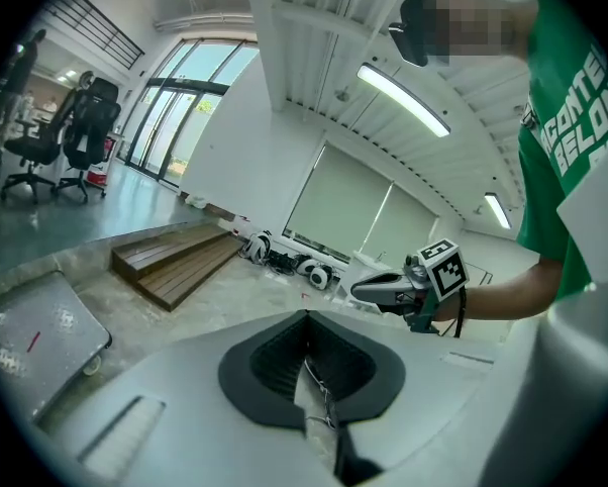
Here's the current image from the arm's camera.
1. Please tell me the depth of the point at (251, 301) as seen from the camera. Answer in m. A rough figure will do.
~1.48m
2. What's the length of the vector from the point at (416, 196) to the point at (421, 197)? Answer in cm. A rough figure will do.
~16cm
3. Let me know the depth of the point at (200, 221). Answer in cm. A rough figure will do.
~205cm
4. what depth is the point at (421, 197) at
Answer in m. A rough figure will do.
~2.98m
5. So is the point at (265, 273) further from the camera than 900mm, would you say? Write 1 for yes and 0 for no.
1
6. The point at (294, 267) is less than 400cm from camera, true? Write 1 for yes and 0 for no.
1
